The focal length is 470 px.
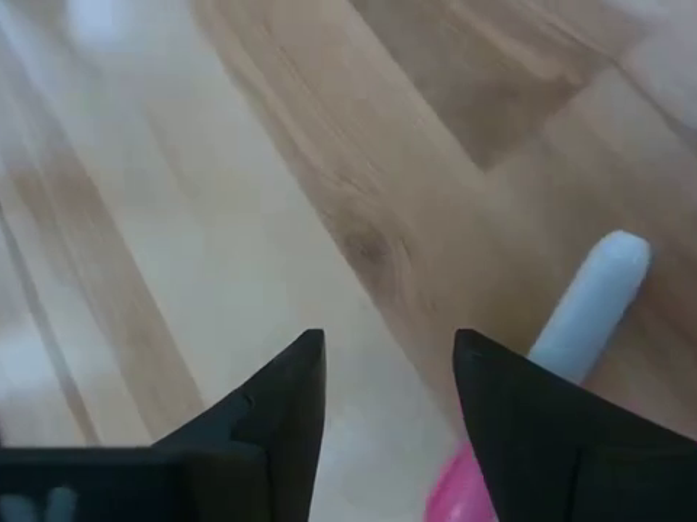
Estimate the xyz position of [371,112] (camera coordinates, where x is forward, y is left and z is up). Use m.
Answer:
(0.120, -0.006, 0.038)

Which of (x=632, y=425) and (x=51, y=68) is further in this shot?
(x=51, y=68)

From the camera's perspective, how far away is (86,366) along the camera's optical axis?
8.75 inches

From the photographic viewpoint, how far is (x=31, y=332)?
10.02 inches

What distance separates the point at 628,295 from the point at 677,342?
13 mm

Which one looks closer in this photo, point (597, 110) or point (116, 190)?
point (597, 110)

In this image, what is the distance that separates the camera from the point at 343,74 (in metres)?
0.124

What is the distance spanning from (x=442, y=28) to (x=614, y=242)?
0.060 metres

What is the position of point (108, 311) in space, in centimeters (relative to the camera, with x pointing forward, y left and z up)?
(20.5, 10.5, -2.2)

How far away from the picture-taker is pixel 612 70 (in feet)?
0.293

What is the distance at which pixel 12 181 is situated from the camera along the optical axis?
0.249 meters

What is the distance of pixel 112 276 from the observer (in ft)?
0.656

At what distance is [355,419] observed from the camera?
5.24 inches

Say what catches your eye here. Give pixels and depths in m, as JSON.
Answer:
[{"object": "small pink-and-white capped marker", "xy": [562, 361], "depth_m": 0.092}]

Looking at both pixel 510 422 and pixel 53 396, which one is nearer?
pixel 510 422

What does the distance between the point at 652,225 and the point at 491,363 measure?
0.040m

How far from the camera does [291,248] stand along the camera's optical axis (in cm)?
14.0

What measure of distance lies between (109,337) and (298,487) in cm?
16.4
